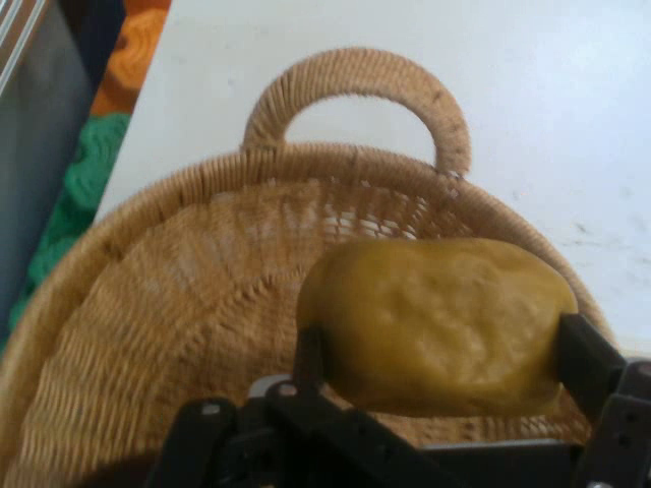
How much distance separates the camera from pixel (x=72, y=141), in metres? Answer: Around 0.845 metres.
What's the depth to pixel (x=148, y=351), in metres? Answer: Estimated at 0.318 metres.
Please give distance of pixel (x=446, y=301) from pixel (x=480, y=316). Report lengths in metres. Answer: Looks like 0.010 metres.
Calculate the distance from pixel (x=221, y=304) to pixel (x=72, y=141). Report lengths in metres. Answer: Estimated: 0.609 metres.
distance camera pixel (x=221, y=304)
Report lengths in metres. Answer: Estimated at 0.336 metres.
